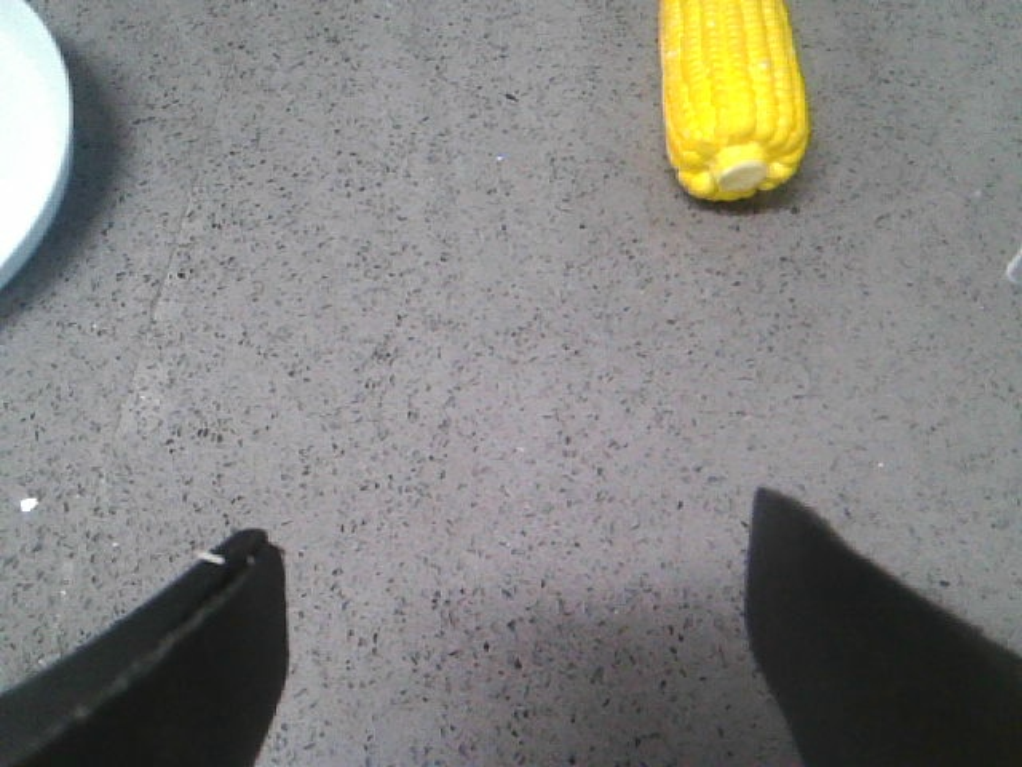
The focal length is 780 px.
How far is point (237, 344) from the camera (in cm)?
27.8
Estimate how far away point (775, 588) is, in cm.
10.8
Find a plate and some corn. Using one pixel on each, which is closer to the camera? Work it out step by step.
Plate: pixel (34, 75), depth ≈ 33.1 cm
Corn: pixel (736, 115), depth ≈ 27.4 cm
Compare the depths: 27.4 < 33.1
Answer: corn
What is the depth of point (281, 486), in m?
0.25
